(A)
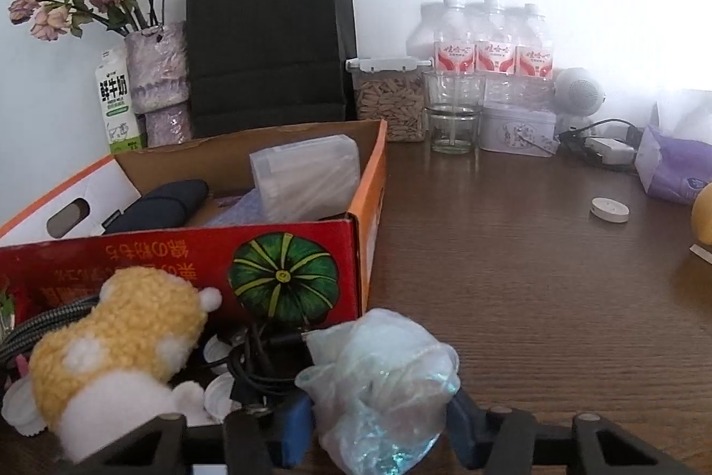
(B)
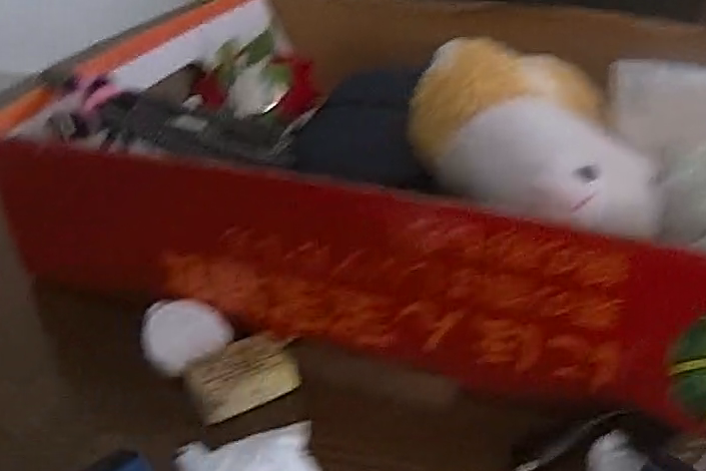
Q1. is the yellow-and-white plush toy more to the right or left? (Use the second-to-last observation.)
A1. left

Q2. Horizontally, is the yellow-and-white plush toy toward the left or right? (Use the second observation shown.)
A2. right

